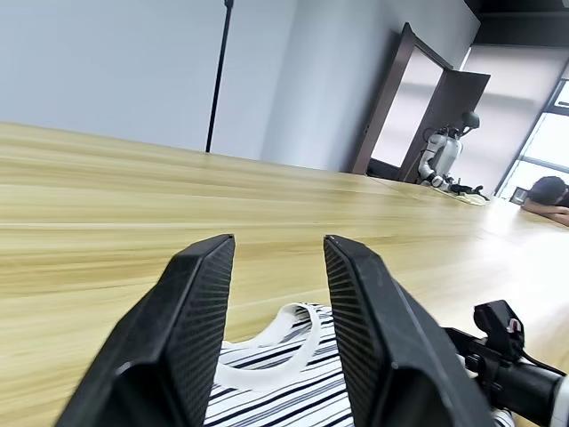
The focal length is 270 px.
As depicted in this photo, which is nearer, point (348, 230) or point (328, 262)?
point (328, 262)

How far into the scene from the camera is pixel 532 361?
27.4 centimetres

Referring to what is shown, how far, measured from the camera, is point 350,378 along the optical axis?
2.68 inches

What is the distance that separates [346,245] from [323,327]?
10.75 inches

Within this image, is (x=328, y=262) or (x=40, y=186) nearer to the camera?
(x=328, y=262)

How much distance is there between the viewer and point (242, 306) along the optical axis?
330mm

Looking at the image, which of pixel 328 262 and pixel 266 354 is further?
pixel 266 354

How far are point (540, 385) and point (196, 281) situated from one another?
327 mm

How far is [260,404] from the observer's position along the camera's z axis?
0.758ft

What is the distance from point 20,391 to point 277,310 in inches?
9.32

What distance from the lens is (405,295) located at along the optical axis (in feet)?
0.205

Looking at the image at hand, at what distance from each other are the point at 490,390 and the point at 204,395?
31.2 centimetres

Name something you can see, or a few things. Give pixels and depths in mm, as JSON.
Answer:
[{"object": "collar", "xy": [284, 324], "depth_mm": 318}]

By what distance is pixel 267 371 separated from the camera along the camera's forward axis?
10.08 inches

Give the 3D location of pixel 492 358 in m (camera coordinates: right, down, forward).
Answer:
(0.202, 0.128, 0.263)

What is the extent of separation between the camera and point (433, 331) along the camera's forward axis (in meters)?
0.058

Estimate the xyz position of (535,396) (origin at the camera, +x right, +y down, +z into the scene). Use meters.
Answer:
(0.221, 0.149, 0.234)

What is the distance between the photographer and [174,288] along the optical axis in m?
0.063
